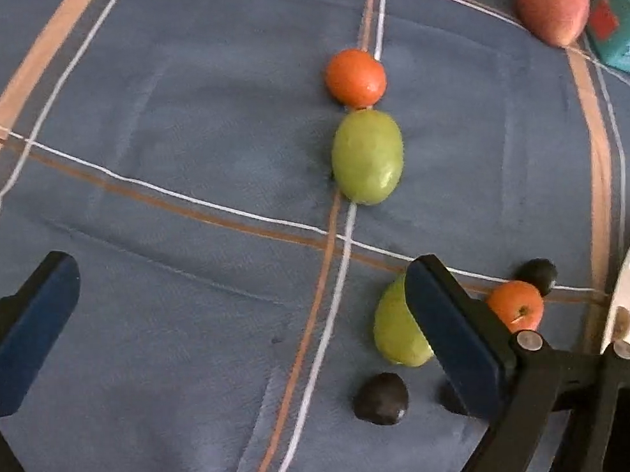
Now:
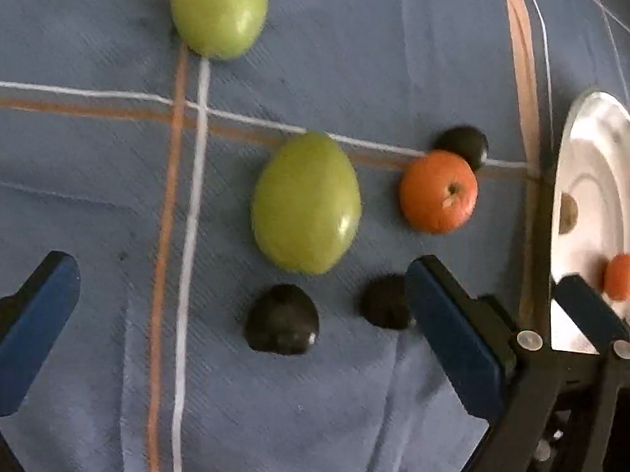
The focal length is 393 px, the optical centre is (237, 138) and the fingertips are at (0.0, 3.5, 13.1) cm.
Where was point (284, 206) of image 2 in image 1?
[400, 316]
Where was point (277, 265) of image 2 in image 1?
[386, 358]
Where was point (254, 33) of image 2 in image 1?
[392, 188]
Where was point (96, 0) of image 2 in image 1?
[270, 144]
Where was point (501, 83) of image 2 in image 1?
[580, 220]
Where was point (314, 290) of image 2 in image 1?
[409, 380]
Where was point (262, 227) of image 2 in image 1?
[380, 330]
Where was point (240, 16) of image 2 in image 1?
[383, 177]
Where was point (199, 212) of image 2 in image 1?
[336, 315]
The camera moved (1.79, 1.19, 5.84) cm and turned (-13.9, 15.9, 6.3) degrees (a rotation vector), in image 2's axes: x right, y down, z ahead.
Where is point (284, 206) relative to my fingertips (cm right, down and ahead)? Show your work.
In image 1: (400, 316)
Lens distortion: too large to triangulate
Estimated depth ≈ 13.0 cm
Right of the camera = (x - centre x) × depth / focal length = (284 - 237) × 13.0 / 393 = 1.6 cm
Down from the camera = (y - centre y) × depth / focal length = (206 - 138) × 13.0 / 393 = 2.2 cm
Offset = (right, down, depth) - fingertips = (1.6, 2.2, 13.0) - (0.0, 3.5, 13.1) = (1.6, -1.3, -0.1) cm
If I closed now, would that point be between the fingertips? maybe
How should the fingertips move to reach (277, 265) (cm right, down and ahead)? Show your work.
In image 1: (386, 358)
Lens distortion: too large to triangulate
Estimated depth ≈ 13.6 cm
Right of the camera ≈ 1.4 cm
Down from the camera ≈ 4.6 cm
Offset = (right, down, depth) - fingertips = (1.4, 4.6, 13.6) - (0.0, 3.5, 13.1) = (1.4, 1.1, 0.5) cm
If I closed now, would that point be between the fingertips? maybe
